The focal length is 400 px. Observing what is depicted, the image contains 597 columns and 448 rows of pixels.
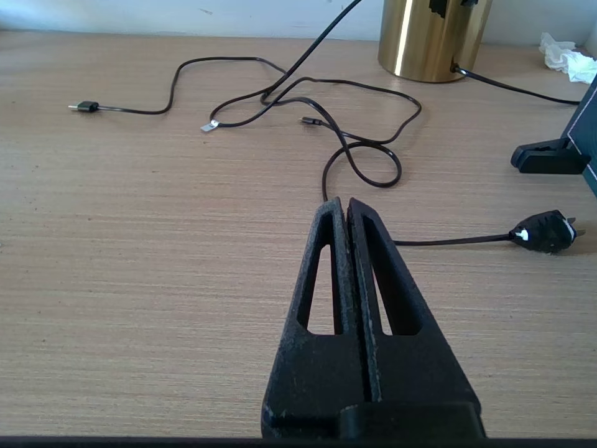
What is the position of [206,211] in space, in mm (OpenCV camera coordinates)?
(-78, -11, 338)

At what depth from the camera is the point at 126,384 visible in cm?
24.0

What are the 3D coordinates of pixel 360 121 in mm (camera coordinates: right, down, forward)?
(66, -109, 426)

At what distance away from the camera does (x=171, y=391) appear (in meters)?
0.24

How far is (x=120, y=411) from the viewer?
0.23m

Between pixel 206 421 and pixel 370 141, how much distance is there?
284mm

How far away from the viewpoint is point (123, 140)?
405 millimetres

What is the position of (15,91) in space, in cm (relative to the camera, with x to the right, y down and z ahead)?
(-32.8, -15.3, 46.8)

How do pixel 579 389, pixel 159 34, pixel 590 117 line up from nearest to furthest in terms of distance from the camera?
pixel 579 389 → pixel 590 117 → pixel 159 34

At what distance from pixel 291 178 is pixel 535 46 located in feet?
1.41

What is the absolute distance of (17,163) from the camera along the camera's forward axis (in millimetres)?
383

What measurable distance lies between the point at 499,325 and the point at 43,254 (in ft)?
1.10

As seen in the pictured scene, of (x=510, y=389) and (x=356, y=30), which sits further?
(x=356, y=30)

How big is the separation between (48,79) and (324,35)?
34.7 cm

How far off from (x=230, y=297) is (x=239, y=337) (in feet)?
0.10

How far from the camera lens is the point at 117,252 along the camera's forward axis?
0.31m

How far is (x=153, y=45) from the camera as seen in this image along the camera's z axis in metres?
0.55

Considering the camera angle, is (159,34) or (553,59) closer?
(553,59)

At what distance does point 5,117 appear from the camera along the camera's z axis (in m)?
0.43

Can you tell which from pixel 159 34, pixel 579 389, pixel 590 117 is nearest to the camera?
pixel 579 389

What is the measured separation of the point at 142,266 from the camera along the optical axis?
29.9 centimetres

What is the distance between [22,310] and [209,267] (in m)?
0.13
